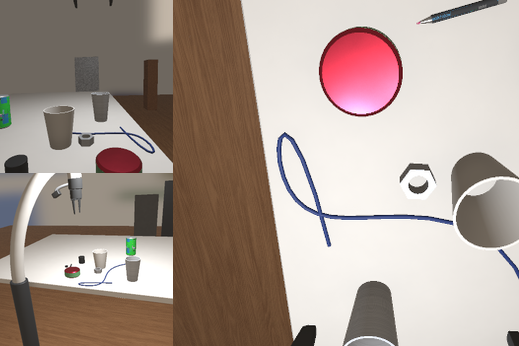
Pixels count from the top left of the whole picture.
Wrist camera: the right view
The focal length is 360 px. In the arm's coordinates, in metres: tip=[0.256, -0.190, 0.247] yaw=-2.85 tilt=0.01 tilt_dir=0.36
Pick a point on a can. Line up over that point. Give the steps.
Can: at (360, 71)
Where the gripper would land: (397, 106)
Gap right in the picture: about -0.039 m
Gap up in the picture: about 0.041 m
Picture right, in the arm's axes = (cos(yaw), sin(yaw)) = (cos(-2.85), sin(-2.85)) = (-0.958, -0.287)
Picture up, in the arm's axes = (-sin(yaw), cos(yaw)) = (0.287, -0.958)
Move = gap right * picture right + gap up * picture up = -0.039 * (-0.958, -0.287) + 0.041 * (0.287, -0.958) = (0.049, -0.028) m
New position = tip + move = (0.256, -0.190) + (0.049, -0.028) = (0.305, -0.218) m
Length of the move = sqrt(0.049^2 + (-0.028)^2) = 0.056 m
Lined up to begin with (within 0.02 m)? 0.056 >= 0.02, so no
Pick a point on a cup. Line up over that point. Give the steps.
Cup: at (491, 203)
Where the gripper would land: (397, 106)
Gap right in the picture: about 0.115 m
Gap up in the picture: about -0.107 m
Picture right, in the arm's axes = (cos(yaw), sin(yaw)) = (cos(-2.85), sin(-2.85)) = (-0.958, -0.287)
Picture up, in the arm's axes = (-sin(yaw), cos(yaw)) = (0.287, -0.958)
Move = gap right * picture right + gap up * picture up = 0.115 * (-0.958, -0.287) + (-0.107) * (0.287, -0.958) = (-0.141, 0.070) m
New position = tip + move = (0.256, -0.190) + (-0.141, 0.070) = (0.115, -0.120) m
Length of the move = sqrt((-0.141)^2 + 0.070^2) = 0.157 m
Lined up to begin with (within 0.02 m)? 0.157 >= 0.02, so no
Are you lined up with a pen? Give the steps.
Pen: at (465, 9)
Where the gripper would land: (397, 106)
Gap right in the picture: about 0.062 m
Gap up in the picture: about 0.096 m
Picture right, in the arm's axes = (cos(yaw), sin(yaw)) = (cos(-2.85), sin(-2.85)) = (-0.958, -0.287)
Picture up, in the arm's axes = (-sin(yaw), cos(yaw)) = (0.287, -0.958)
Move = gap right * picture right + gap up * picture up = 0.062 * (-0.958, -0.287) + 0.096 * (0.287, -0.958) = (-0.032, -0.110) m
New position = tip + move = (0.256, -0.190) + (-0.032, -0.110) = (0.224, -0.300) m
Length of the move = sqrt((-0.032)^2 + (-0.110)^2) = 0.115 m
Lined up (within 0.02 m)? 0.115 >= 0.02, so no
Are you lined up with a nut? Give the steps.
Nut: at (422, 189)
Where the gripper would land: (397, 106)
Gap right in the picture: about 0.034 m
Gap up in the picture: about -0.099 m
Picture right, in the arm's axes = (cos(yaw), sin(yaw)) = (cos(-2.85), sin(-2.85)) = (-0.958, -0.287)
Picture up, in the arm's axes = (-sin(yaw), cos(yaw)) = (0.287, -0.958)
Move = gap right * picture right + gap up * picture up = 0.034 * (-0.958, -0.287) + (-0.099) * (0.287, -0.958) = (-0.061, 0.085) m
New position = tip + move = (0.256, -0.190) + (-0.061, 0.085) = (0.195, -0.105) m
Length of the move = sqrt((-0.061)^2 + 0.085^2) = 0.105 m
Lined up (within 0.02 m)? 0.105 >= 0.02, so no
